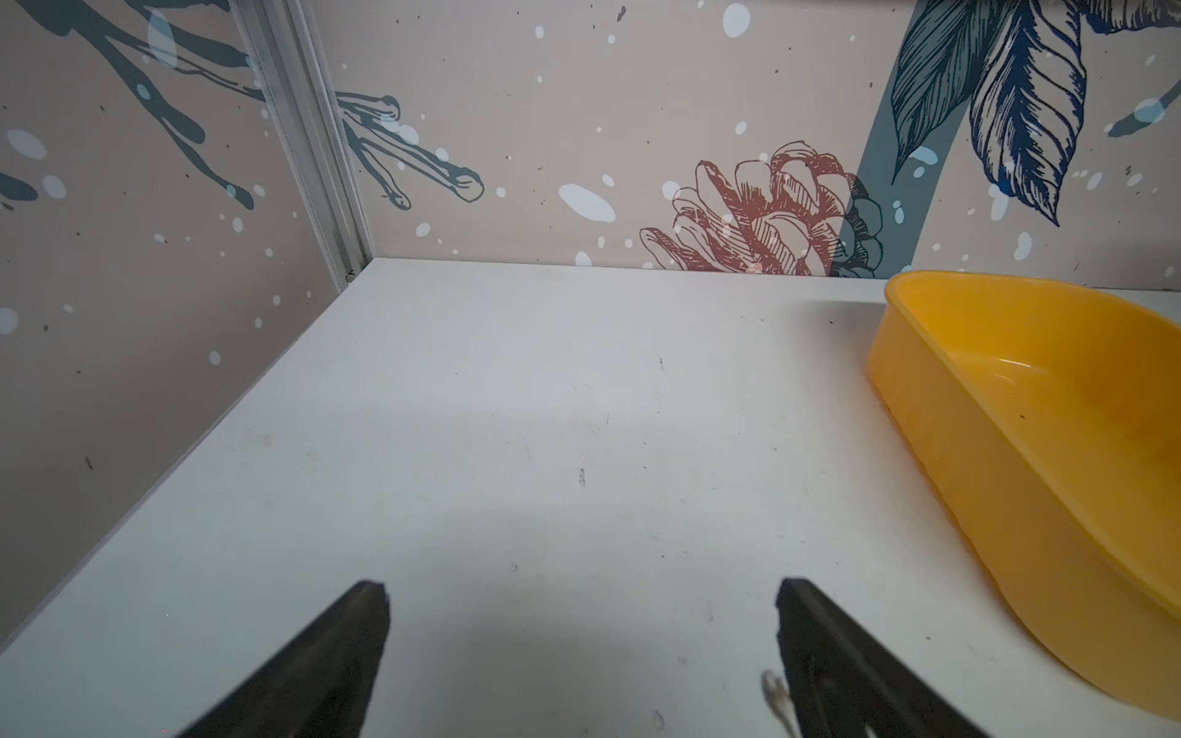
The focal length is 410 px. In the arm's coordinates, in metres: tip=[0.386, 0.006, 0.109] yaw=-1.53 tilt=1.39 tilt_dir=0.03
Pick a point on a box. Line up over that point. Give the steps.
Box: pixel (1024, 408)
Where the gripper would land: (579, 734)
Gap right in the image ≈ 0.311 m
Gap up in the image ≈ 0.164 m
Image right, in the arm's axes = (cos(yaw), sin(yaw)) = (cos(-1.53), sin(-1.53)) = (0.041, -0.999)
Image up, in the arm's axes = (-sin(yaw), cos(yaw)) = (0.999, 0.041)
Move = gap right × image right + gap up × image up = 0.311 × (0.041, -0.999) + 0.164 × (0.999, 0.041) = (0.177, -0.304) m
New position = tip + move = (0.386, 0.006) + (0.177, -0.304) = (0.563, -0.298) m
Distance to move = √(0.177² + (-0.304)²) = 0.352 m
Lined up before the move (within 0.02 m)? 0.352 ≥ 0.02, so no
